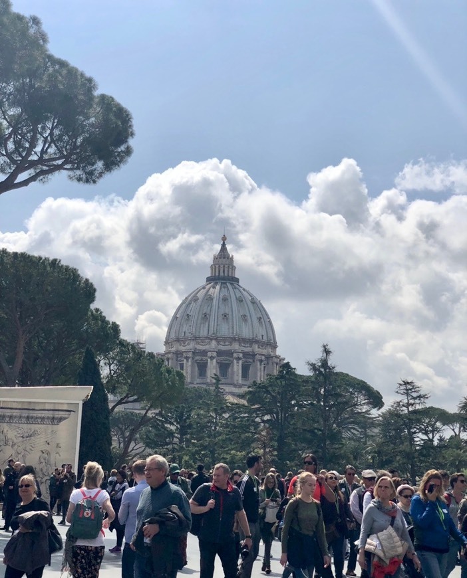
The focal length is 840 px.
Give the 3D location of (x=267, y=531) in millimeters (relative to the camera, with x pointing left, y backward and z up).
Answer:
(-438, -10758, -3106)

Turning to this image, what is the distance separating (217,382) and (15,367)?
47853mm

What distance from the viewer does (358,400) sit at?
259 ft

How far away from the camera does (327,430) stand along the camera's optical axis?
4866 cm

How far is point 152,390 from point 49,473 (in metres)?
17.6

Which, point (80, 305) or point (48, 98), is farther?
point (80, 305)

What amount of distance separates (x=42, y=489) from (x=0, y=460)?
139 centimetres

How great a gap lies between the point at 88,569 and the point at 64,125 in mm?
12978

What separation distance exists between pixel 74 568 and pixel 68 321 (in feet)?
75.9

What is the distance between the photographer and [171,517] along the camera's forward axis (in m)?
5.36

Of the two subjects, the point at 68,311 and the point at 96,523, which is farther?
the point at 68,311

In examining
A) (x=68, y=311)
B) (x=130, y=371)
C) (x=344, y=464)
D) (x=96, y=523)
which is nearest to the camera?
(x=96, y=523)

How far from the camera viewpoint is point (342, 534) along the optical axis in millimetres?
8625

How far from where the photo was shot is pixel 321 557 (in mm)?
7062

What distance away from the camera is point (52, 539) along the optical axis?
21.1 feet

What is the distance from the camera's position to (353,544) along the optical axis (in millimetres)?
10422

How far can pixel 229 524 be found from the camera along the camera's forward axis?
21.6ft

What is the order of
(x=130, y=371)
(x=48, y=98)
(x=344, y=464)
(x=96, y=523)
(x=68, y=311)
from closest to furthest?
(x=96, y=523) < (x=48, y=98) < (x=68, y=311) < (x=130, y=371) < (x=344, y=464)

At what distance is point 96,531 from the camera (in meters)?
6.25

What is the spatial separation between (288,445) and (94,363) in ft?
75.6

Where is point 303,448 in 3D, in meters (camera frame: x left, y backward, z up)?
(-4.17, -50.53, -9.56)

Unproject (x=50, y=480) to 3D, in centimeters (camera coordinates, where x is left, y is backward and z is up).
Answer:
(366, -1689, -384)

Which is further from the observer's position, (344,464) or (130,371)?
(344,464)
